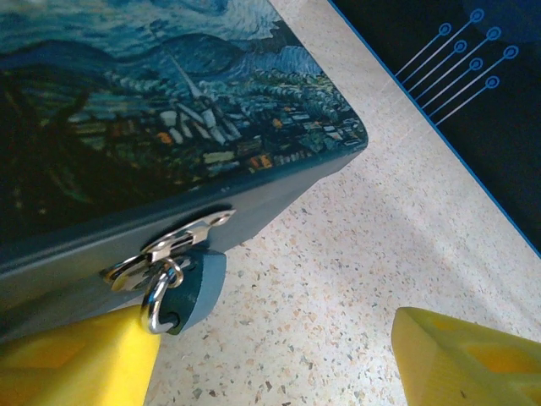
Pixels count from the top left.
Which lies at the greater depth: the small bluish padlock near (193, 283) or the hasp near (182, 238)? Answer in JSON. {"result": "small bluish padlock"}
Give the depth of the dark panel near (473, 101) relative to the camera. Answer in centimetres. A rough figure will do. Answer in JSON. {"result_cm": 51}
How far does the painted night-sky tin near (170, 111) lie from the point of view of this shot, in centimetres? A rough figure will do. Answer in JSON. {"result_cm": 7}
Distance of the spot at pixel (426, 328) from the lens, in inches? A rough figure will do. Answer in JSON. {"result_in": 3}
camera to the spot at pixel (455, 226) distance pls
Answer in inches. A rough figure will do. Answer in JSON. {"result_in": 13}
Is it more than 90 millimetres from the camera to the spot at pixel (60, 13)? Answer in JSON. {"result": false}
